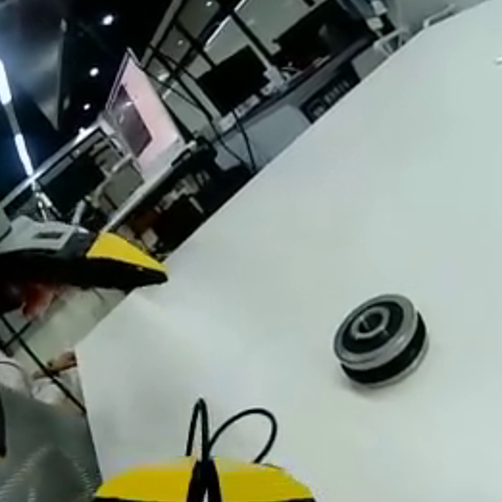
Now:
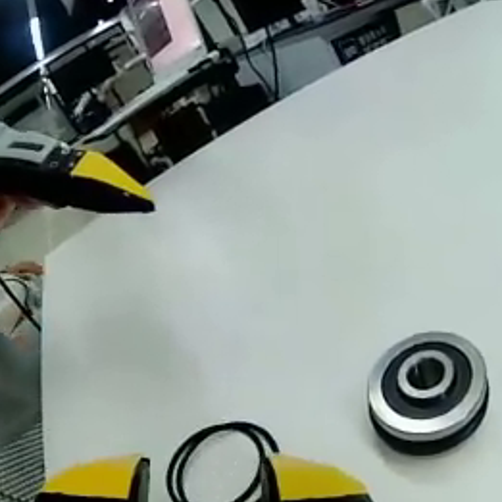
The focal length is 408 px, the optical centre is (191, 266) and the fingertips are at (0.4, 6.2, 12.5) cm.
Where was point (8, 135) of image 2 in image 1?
[33, 227]
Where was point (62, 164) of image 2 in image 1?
[80, 248]
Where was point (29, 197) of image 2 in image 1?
[58, 283]
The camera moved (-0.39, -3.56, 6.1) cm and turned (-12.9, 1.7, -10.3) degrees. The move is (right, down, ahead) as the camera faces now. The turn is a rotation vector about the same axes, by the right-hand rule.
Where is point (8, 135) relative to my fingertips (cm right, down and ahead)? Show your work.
In image 1: (33, 227)
Lens distortion: too large to triangulate
Estimated depth ≈ 22.7 cm
Right of the camera ≈ -11.4 cm
Down from the camera ≈ -8.2 cm
Offset = (right, down, depth) − fingertips = (-11.4, -8.2, 22.7) − (0.4, 6.2, 12.5) = (-11.8, -14.4, 10.2) cm
Between the fingers? no
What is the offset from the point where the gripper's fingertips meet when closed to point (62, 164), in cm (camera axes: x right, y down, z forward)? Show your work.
In image 1: (80, 248)
Lens distortion: too large to triangulate
Estimated depth ≈ 20.9 cm
Right of the camera ≈ -7.0 cm
Down from the camera ≈ -5.6 cm
Offset = (right, down, depth) − fingertips = (-7.0, -5.6, 20.9) − (0.4, 6.2, 12.5) = (-7.4, -11.8, 8.4) cm
Between the fingers? no
